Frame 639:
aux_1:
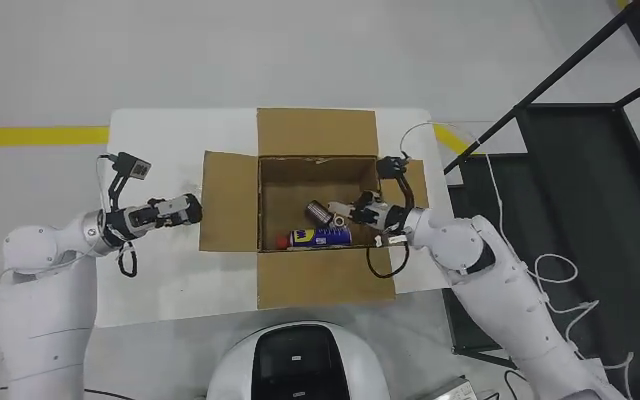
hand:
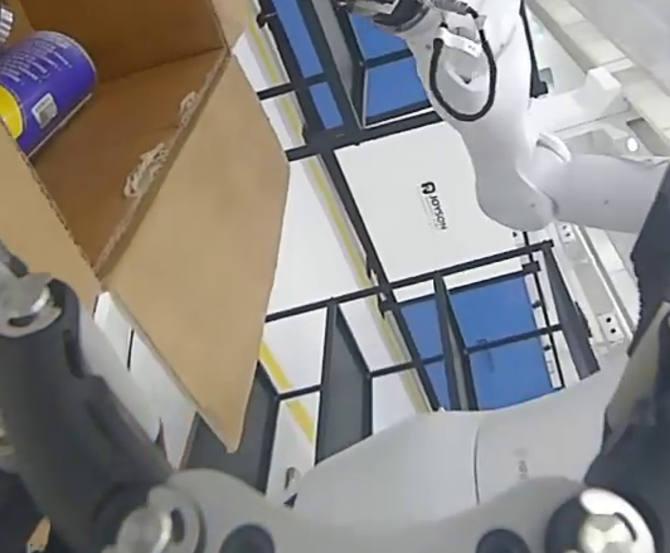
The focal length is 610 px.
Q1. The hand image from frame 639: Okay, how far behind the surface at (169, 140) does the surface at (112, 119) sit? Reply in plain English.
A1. 6.3 cm behind.

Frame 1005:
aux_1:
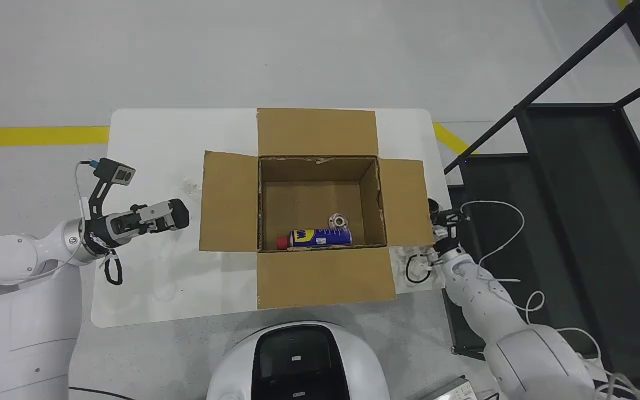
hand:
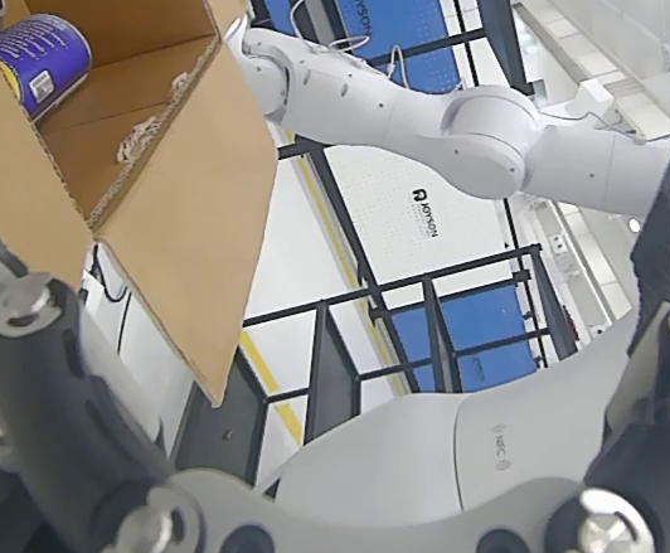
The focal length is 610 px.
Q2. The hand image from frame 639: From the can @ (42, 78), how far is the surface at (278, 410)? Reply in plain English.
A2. About 192.8 cm.

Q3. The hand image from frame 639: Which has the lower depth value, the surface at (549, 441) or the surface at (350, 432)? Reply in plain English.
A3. The surface at (549, 441) is the nearer one.

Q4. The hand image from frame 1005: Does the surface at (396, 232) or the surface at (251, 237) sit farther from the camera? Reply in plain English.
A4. The surface at (396, 232) is deeper.

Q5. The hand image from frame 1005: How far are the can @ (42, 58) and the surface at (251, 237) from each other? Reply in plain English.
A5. Just about 19.1 cm.

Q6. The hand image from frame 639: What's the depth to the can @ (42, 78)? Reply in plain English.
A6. It's roughly 38.9 cm from the lens.

